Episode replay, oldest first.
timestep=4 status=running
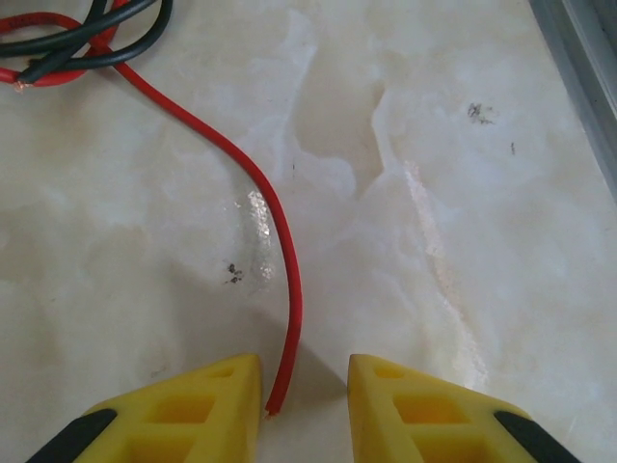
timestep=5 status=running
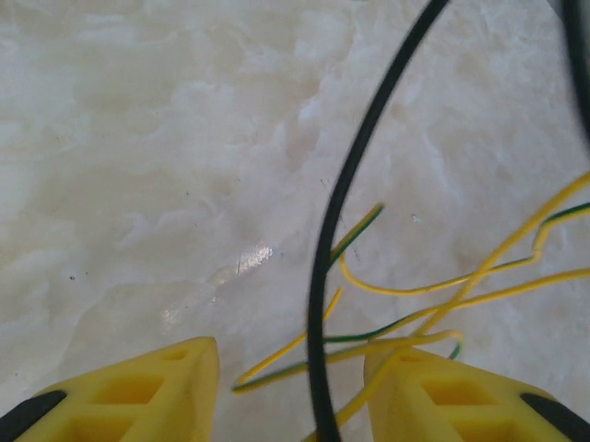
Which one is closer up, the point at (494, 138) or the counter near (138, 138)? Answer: The counter near (138, 138)
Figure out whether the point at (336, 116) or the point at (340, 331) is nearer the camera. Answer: The point at (340, 331)
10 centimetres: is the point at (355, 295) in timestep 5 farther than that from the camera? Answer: Yes
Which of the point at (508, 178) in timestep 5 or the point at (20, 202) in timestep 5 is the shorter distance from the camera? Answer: The point at (20, 202) in timestep 5
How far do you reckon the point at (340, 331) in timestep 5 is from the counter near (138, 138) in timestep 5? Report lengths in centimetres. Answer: 10.1 centimetres
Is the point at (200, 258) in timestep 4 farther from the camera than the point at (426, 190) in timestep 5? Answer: No
